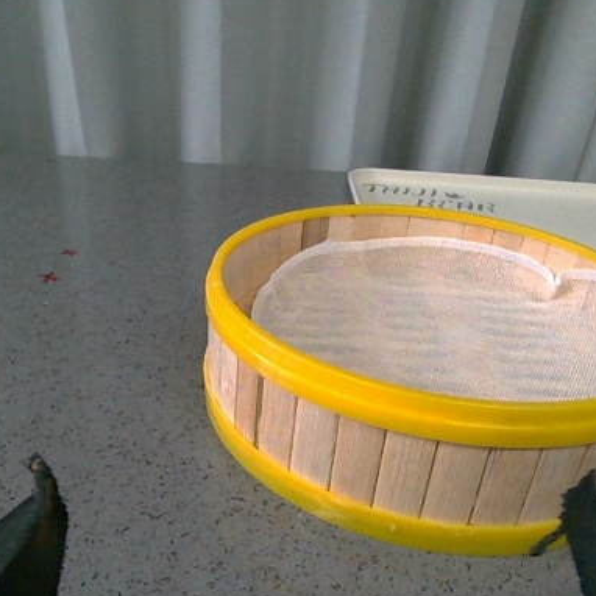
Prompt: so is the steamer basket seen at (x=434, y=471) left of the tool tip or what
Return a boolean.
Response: False

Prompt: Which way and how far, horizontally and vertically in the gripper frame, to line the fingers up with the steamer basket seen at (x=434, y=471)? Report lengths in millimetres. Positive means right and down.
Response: [53, 68]

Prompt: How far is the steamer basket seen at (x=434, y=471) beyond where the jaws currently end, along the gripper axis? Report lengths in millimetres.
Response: 93

